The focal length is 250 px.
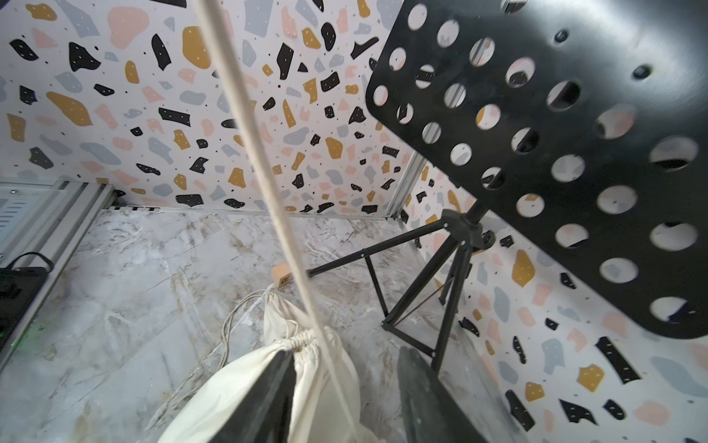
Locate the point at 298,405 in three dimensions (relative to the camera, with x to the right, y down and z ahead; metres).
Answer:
(-0.033, 0.114, 0.163)

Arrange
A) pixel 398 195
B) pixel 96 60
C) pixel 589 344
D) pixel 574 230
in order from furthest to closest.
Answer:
1. pixel 398 195
2. pixel 96 60
3. pixel 589 344
4. pixel 574 230

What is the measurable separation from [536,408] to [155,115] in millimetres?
862

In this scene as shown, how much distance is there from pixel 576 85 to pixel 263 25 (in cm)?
47.5

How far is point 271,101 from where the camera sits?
52.7 centimetres

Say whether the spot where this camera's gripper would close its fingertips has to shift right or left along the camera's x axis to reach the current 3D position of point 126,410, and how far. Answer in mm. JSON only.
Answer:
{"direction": "left", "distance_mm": 277}

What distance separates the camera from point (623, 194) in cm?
20.9

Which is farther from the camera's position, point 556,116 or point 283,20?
point 283,20

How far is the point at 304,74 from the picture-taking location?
0.511m

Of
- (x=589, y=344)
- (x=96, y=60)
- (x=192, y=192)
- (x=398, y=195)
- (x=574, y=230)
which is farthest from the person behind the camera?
(x=398, y=195)

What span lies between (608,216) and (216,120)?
621mm

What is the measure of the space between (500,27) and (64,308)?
2.121ft

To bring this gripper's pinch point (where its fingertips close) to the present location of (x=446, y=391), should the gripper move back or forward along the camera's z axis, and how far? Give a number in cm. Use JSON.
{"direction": "back", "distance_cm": 2.4}

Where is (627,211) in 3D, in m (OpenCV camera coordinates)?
(0.237, -0.007, 0.210)

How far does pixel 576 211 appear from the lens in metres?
0.231

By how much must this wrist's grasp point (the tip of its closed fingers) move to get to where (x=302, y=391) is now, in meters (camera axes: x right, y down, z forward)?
(-0.031, 0.056, 0.070)

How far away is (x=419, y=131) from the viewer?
0.306m

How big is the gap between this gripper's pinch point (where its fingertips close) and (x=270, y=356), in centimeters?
11.2

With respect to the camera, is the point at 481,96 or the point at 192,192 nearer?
the point at 481,96

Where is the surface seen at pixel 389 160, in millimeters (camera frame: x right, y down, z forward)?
(116, -156, 697)

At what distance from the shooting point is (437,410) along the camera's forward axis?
0.064m

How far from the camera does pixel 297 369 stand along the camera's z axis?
169 mm

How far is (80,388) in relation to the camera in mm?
309

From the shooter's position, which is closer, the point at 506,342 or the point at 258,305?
the point at 258,305

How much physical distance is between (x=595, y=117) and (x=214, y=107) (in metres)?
0.582

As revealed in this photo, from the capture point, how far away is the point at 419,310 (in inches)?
21.48

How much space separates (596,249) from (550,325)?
10.17 inches
